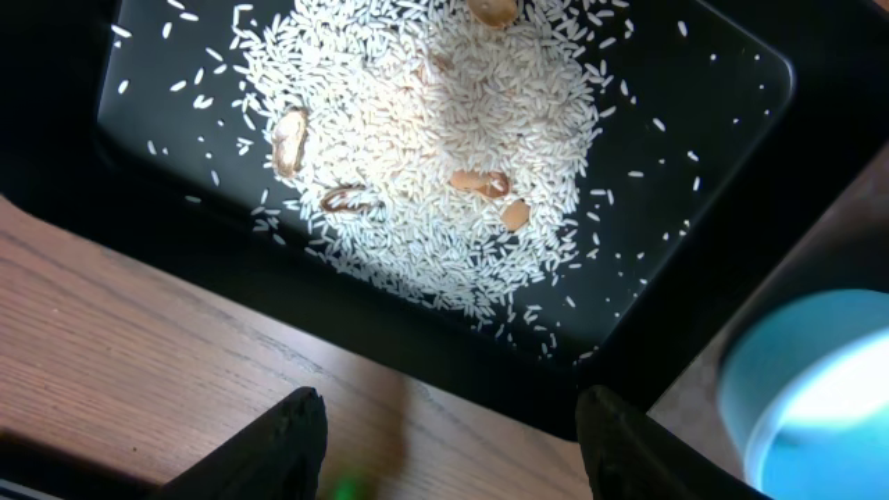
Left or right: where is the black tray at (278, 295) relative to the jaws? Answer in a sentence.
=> I'd say left.
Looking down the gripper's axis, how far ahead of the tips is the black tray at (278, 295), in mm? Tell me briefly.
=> 86 mm in the pointing direction.
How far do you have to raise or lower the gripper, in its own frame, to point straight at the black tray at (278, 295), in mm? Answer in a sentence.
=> It's 25 mm down.
